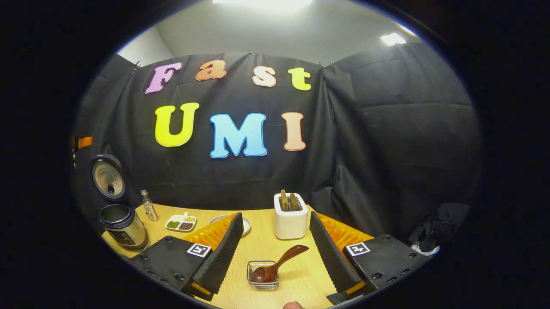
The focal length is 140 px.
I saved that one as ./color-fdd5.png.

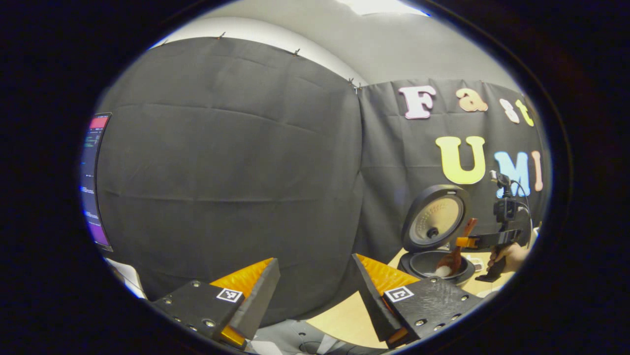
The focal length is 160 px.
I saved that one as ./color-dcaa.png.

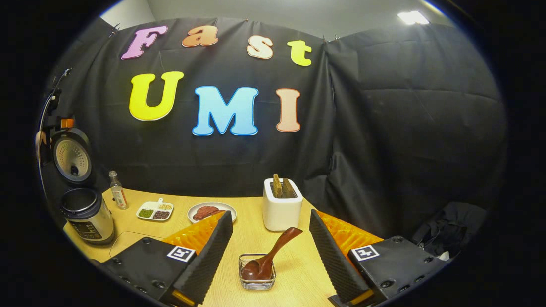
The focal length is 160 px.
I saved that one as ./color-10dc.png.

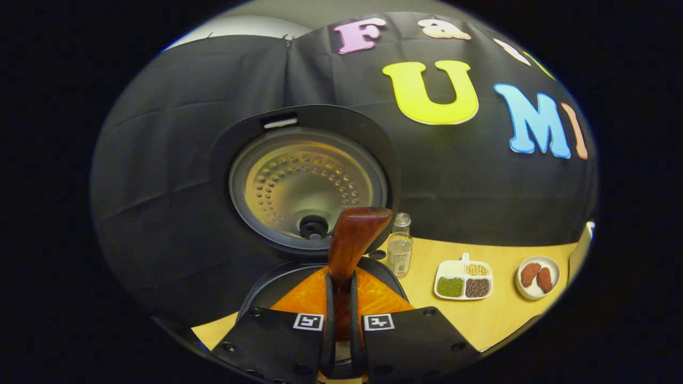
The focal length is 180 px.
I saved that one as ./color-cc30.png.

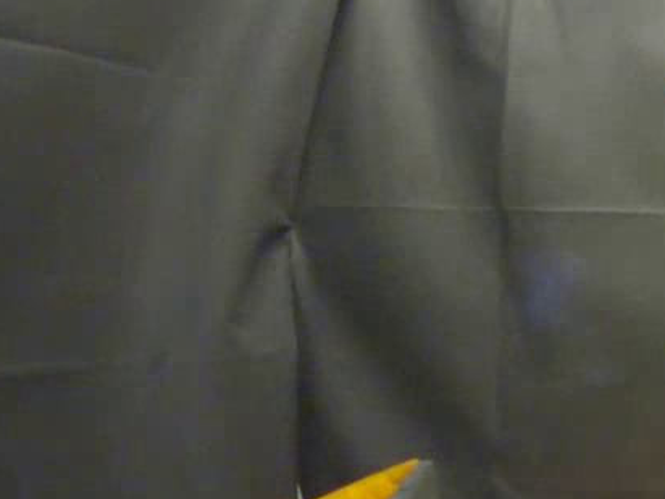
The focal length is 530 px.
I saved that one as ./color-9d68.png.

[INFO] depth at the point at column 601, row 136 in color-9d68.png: 0.544 meters
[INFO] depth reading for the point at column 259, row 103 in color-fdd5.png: 0.895 meters
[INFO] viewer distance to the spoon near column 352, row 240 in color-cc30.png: 0.099 meters
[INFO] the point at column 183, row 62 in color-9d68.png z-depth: 0.671 meters
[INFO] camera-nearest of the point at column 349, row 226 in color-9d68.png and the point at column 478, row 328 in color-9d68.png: The point at column 478, row 328 in color-9d68.png
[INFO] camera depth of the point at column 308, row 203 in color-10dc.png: 0.732 meters
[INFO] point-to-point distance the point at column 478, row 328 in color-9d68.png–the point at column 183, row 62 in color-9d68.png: 0.571 meters
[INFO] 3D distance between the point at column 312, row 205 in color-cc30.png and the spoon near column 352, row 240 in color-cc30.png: 0.110 meters
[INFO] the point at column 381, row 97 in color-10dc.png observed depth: 0.702 meters
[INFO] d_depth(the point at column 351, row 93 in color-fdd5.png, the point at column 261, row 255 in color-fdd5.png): 0.445 meters
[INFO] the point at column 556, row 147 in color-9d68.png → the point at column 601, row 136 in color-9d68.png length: 0.059 meters
